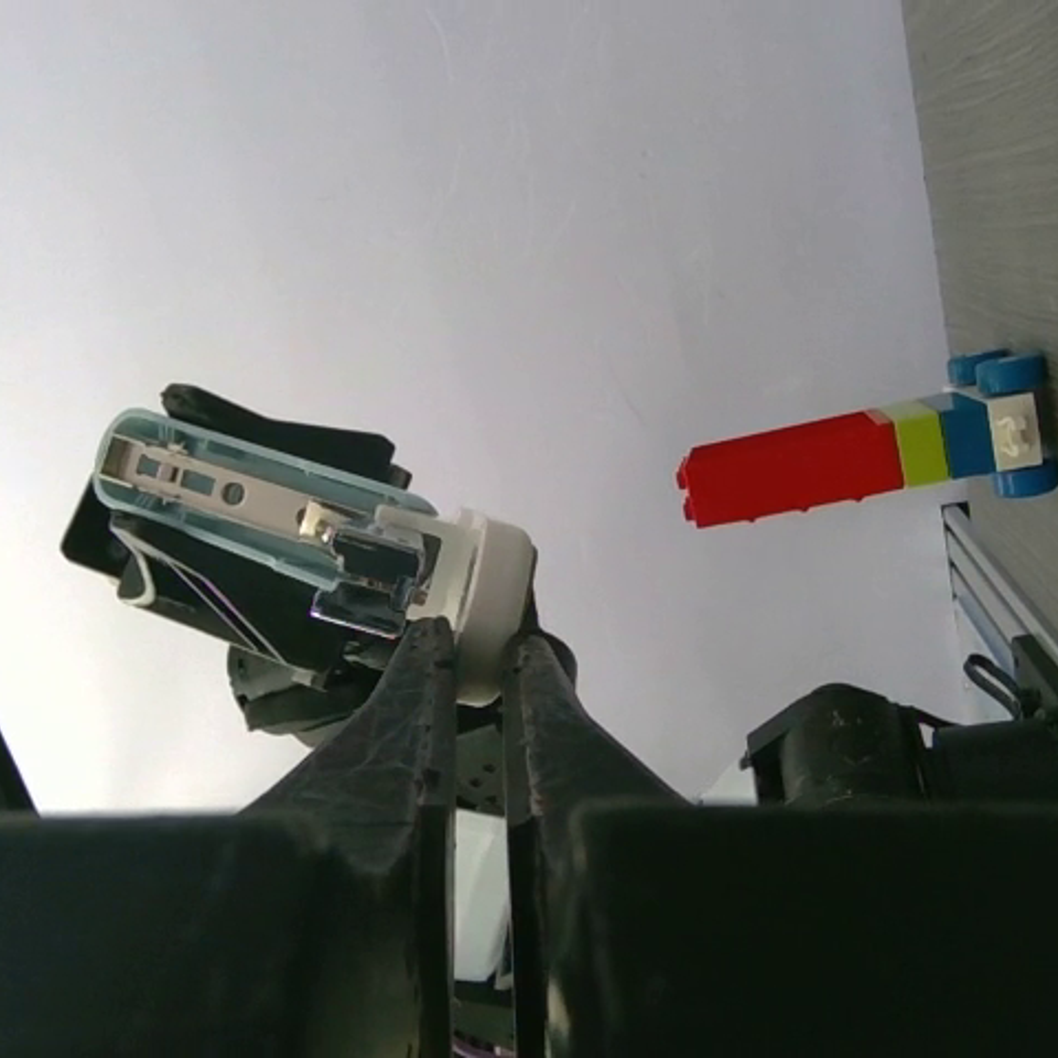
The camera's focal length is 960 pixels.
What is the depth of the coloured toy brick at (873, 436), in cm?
41.5
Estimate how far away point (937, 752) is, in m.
0.453
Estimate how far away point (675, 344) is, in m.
0.712
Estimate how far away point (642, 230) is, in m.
0.691
